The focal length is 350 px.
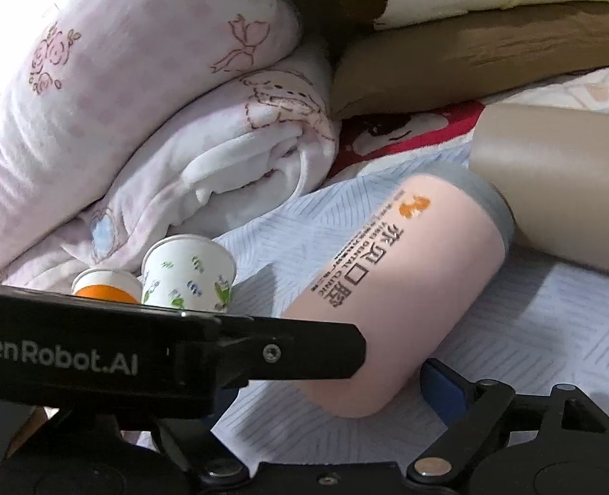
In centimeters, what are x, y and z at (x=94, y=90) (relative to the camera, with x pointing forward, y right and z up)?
(26.1, -19.3, 14.9)

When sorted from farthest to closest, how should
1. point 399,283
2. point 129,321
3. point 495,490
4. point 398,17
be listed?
point 398,17, point 399,283, point 129,321, point 495,490

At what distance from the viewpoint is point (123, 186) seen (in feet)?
1.131

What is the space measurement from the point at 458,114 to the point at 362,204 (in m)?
0.195

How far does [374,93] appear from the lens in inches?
13.94

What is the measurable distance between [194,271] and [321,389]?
0.136 meters

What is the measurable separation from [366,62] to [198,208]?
23.9cm

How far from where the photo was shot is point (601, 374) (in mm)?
102

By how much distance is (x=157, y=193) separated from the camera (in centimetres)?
32.6

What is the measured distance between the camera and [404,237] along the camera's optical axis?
0.439 feet

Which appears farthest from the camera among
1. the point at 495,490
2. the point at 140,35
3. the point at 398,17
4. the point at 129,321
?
the point at 398,17

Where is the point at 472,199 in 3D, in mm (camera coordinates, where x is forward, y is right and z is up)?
(133, 69, 21)

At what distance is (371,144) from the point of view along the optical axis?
1.282 ft

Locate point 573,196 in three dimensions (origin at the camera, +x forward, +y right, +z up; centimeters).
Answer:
(11.4, 11.0, 2.4)

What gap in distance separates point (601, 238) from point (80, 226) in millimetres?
510

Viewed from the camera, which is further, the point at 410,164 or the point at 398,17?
the point at 398,17

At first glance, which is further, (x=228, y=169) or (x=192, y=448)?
(x=228, y=169)

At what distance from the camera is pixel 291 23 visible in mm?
354

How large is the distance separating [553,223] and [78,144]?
39.1 centimetres

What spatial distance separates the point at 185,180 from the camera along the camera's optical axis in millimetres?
317

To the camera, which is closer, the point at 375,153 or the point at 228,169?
the point at 228,169

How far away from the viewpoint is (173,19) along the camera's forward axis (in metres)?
0.237

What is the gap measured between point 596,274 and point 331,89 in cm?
33.4
